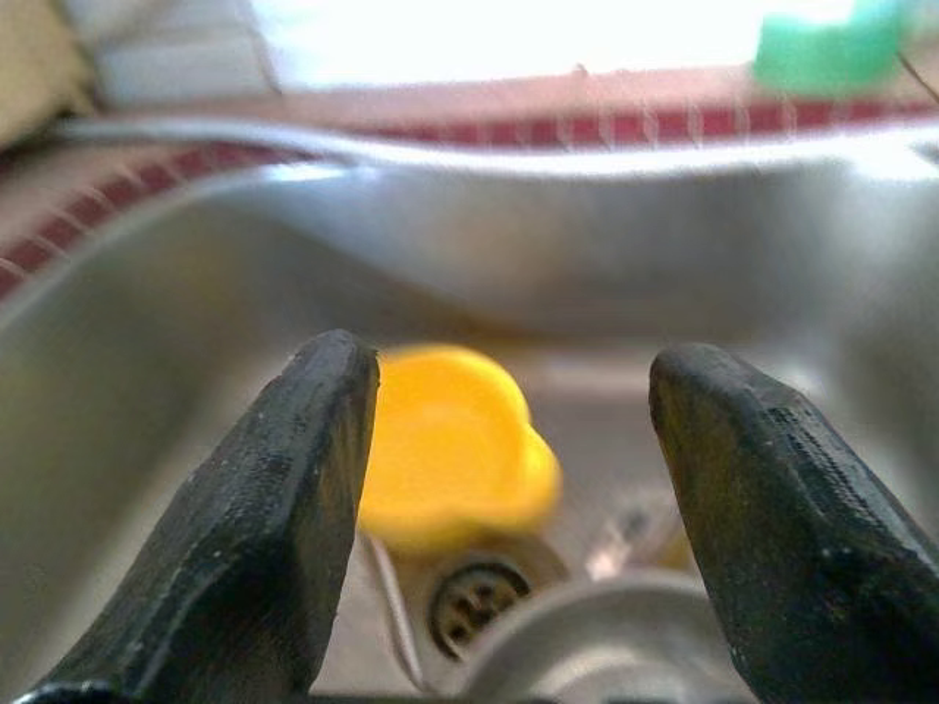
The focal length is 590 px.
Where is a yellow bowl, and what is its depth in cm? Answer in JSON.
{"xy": [461, 468], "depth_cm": 26.6}
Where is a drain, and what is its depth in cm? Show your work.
Pixel: (480, 590)
Edge pixels: (433, 638), (507, 567)
Span in pixels = √((507 - 433)² + (638 - 567)²) = 103 px
Real span ≈ 4.7 cm
Distance from the camera = focal length · real span / span in pixels = 590 · 4.7 / 103 = 26.9 cm
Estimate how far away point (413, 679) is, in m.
0.255
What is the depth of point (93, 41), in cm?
37.0
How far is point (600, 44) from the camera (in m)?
0.320
